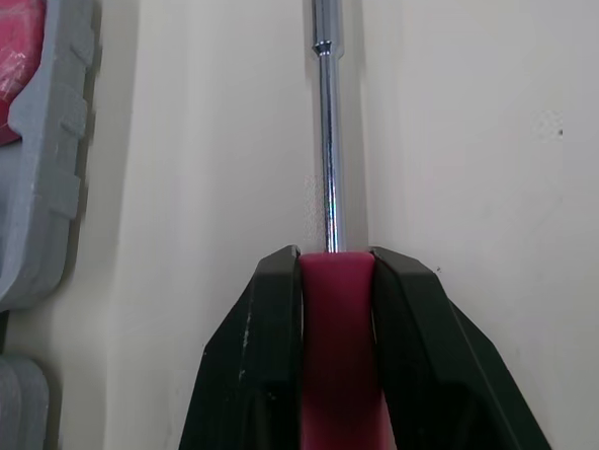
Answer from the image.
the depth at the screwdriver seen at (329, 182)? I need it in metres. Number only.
0.103
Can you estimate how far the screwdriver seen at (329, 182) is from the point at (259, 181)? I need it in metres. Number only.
0.020
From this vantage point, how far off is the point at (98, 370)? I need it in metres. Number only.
0.105
